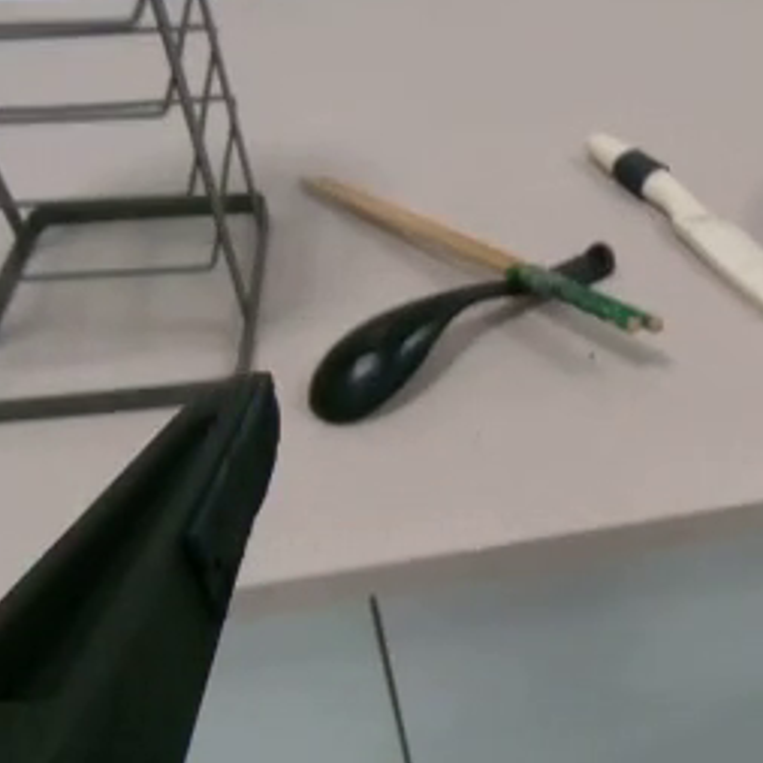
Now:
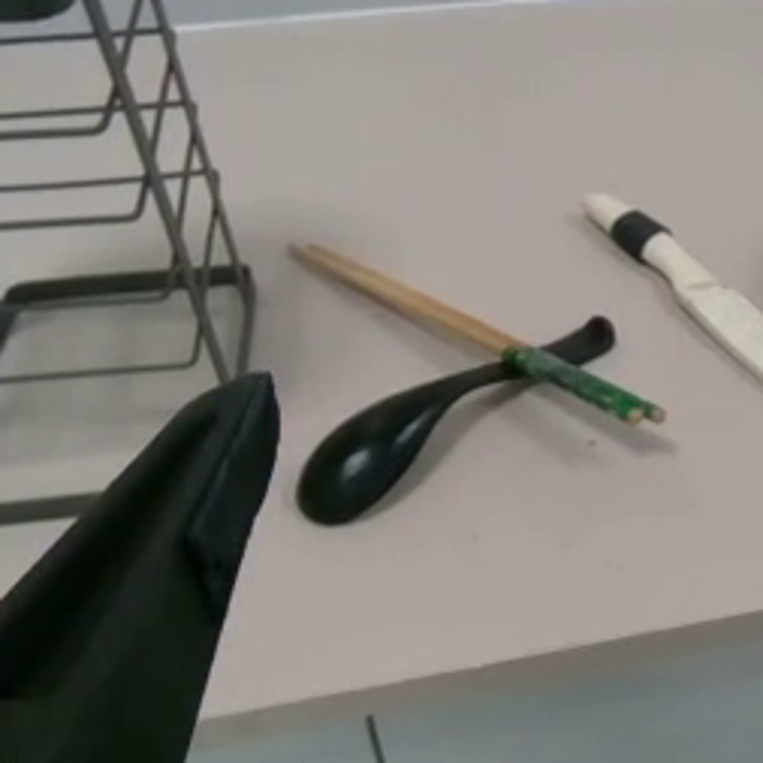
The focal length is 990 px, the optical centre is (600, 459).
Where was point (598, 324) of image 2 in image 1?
[599, 250]
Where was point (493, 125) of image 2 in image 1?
[498, 73]
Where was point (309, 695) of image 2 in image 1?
[319, 569]
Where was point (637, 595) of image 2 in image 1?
[632, 487]
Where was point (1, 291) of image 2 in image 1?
[25, 212]
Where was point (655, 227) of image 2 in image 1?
[654, 165]
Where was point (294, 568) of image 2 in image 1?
[305, 463]
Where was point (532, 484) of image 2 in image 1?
[533, 389]
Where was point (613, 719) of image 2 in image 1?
[608, 617]
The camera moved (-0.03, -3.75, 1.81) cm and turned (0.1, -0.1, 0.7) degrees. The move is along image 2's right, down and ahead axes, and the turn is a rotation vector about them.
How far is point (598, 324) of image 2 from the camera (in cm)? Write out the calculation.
Same point in image 1: (599, 250)
Lens distortion: small
Corrected for the turn = (599, 250) rotated by (-0.1, 0.1, -0.7) degrees = (598, 252)
Parallax in y = 252 - 324 = -72 px
Pixels from centre = 252 - 459 = -207 px
Depth = (focal length * move down - pixels from centre * move ahead) / parallax = (990 * (-3.75) - (-207) * 1.81) / (-72) = (-3712.5 - (-374.67)) / (-72) = -3337.83 / (-72) = 46.4 cm
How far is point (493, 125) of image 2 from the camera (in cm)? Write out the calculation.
Same point in image 1: (498, 73)
Lens distortion: small
Corrected for the turn = (498, 73) rotated by (-0.1, 0.1, -0.7) degrees = (495, 76)
Parallax in y = 76 - 125 = -49 px
Pixels from centre = 76 - 459 = -383 px
Depth = (focal length * move down - pixels from centre * move ahead) / parallax = (990 * (-3.75) - (-383) * 1.81) / (-49) = (-3712.5 - (-693.23)) / (-49) = -3019.27 / (-49) = 61.6 cm
